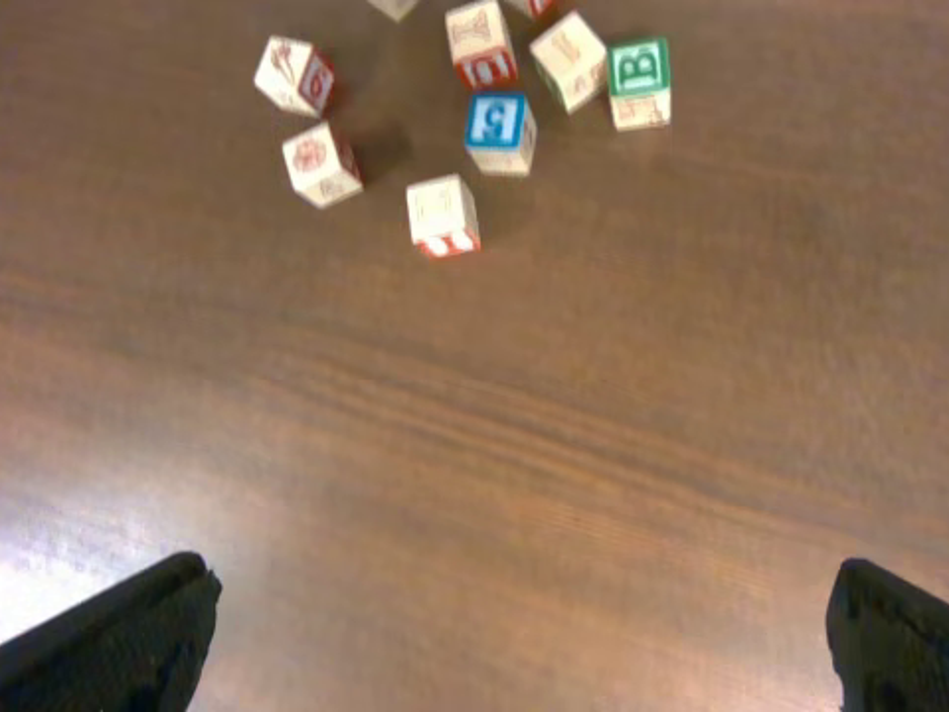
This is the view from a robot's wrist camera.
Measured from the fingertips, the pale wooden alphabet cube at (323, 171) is 31.6 cm away.
